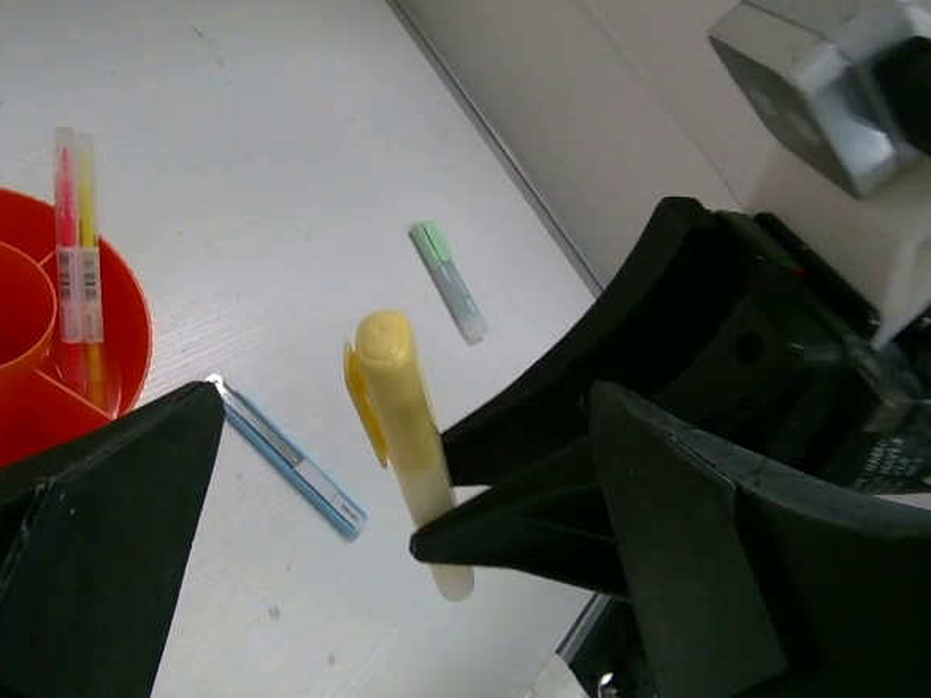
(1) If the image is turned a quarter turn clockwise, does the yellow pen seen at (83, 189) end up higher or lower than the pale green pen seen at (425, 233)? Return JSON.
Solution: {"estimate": "higher"}
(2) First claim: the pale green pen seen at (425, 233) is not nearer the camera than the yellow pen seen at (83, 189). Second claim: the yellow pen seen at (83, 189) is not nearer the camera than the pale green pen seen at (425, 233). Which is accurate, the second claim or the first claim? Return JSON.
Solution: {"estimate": "the first claim"}
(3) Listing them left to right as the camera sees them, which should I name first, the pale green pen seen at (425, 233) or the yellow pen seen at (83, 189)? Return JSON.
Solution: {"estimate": "the yellow pen"}
